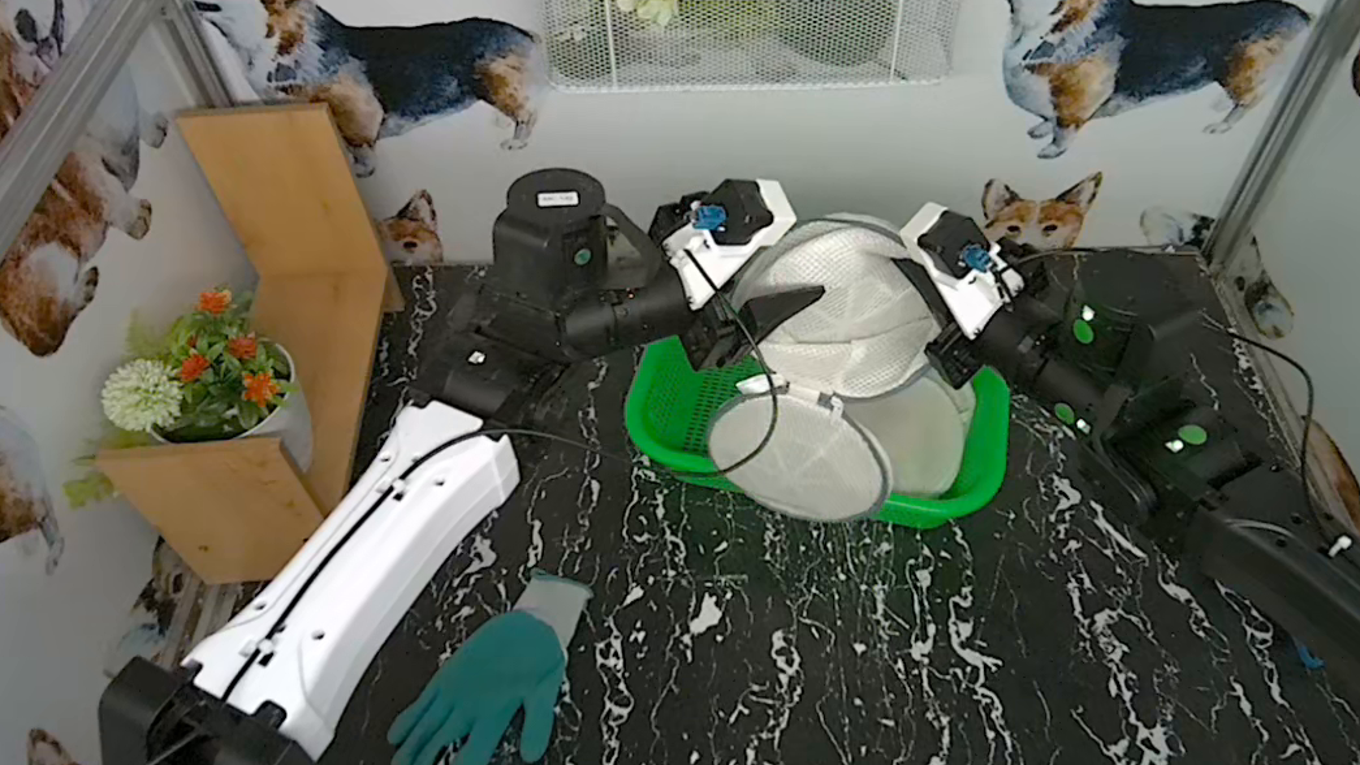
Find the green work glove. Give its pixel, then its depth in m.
(501, 664), 0.911 m
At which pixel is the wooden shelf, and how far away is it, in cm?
(293, 199), 105.0 cm
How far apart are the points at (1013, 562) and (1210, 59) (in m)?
0.600
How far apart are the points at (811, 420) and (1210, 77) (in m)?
0.688
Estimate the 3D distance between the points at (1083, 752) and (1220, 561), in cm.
40.2
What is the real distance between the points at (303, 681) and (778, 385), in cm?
41.3
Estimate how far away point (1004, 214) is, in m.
1.244
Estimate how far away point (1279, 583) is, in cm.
51.3
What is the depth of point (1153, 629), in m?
0.927
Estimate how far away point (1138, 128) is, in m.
1.146
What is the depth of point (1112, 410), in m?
0.568
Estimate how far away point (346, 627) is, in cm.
45.2
